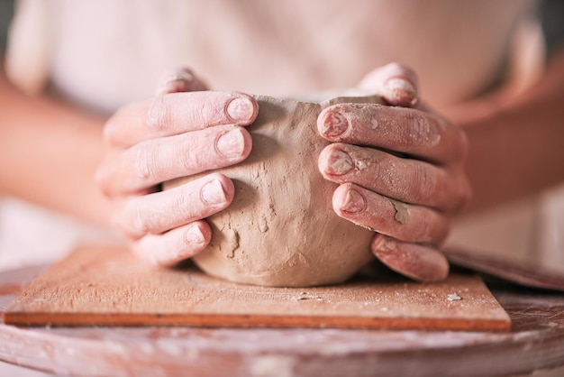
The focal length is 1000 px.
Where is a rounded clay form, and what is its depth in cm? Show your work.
Pixel: (284, 208)
Edge pixels: (278, 284), (291, 100)
Apparent size = √((291 − 278)² + (284 − 100)²) = 184 px
Real size ≈ 8.0 cm
Depth = focal length × real size / apparent size = 1000 × 8.0 / 184 = 43.5 cm
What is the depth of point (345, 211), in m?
0.423
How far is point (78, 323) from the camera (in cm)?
39.4
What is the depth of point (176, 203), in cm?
43.7
